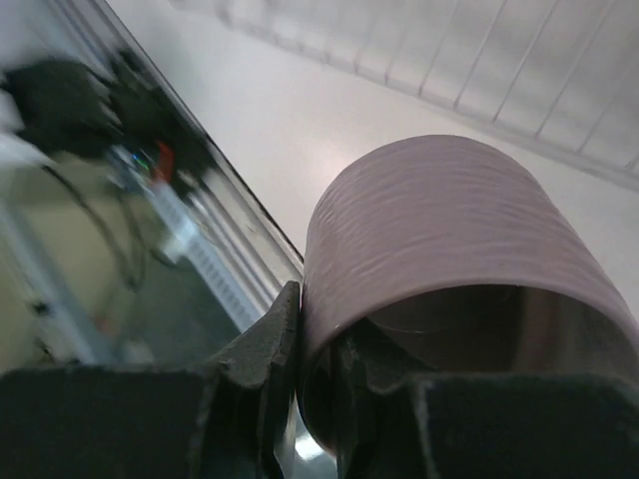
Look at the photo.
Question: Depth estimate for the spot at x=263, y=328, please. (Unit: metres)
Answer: ~0.097 m.

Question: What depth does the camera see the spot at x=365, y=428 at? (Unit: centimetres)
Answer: ~5.6 cm.

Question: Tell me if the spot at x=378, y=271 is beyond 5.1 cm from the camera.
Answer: Yes.

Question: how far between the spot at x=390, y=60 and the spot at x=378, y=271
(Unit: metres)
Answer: ~0.264 m.

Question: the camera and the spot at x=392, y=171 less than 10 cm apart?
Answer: No.

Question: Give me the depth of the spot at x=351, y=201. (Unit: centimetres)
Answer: ~13.0 cm.

